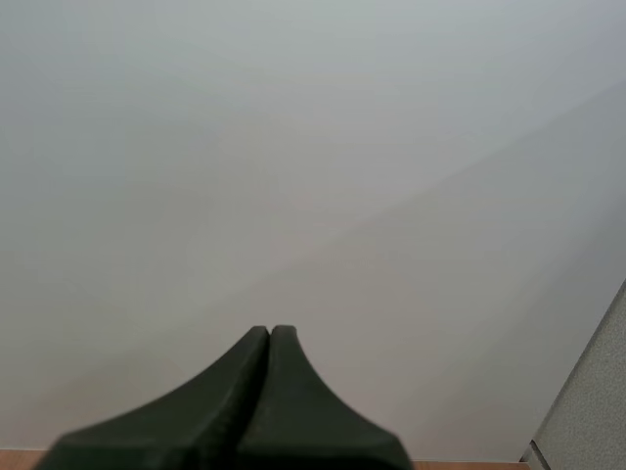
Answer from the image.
The distance from the camera to the spot at pixel (582, 183) is thirty-eight centimetres.
The distance from the camera to the spot at pixel (80, 348) is forty-five centimetres.
The distance from the camera to the spot at pixel (220, 118) is thirty-three centimetres.
